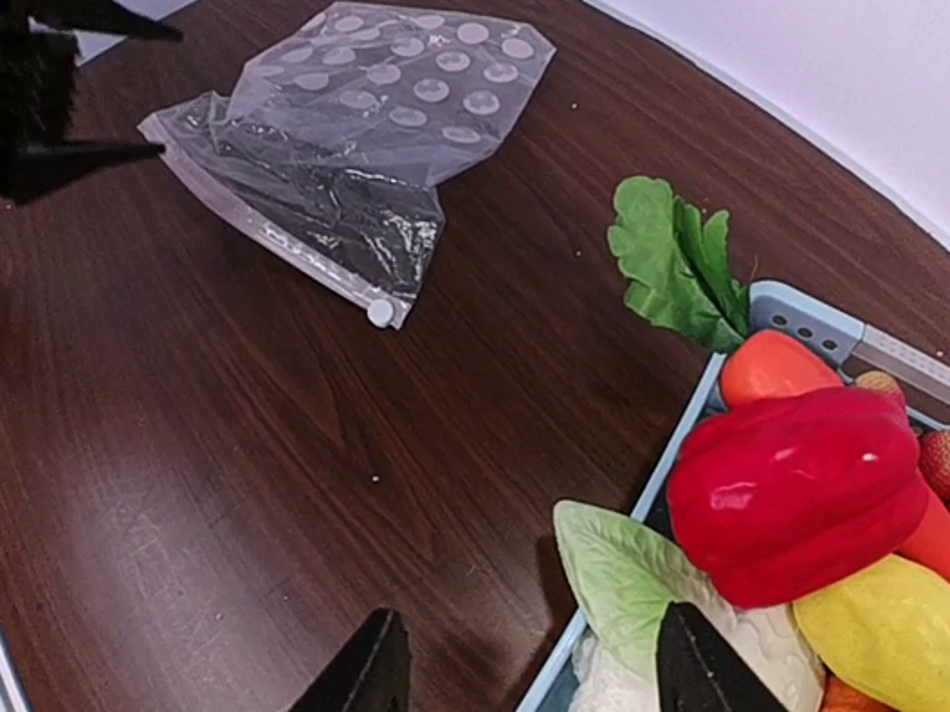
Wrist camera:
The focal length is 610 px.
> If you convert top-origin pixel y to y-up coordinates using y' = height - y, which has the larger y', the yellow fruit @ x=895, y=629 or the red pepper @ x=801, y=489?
the red pepper
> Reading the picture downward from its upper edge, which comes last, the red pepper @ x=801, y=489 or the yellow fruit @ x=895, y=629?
the yellow fruit
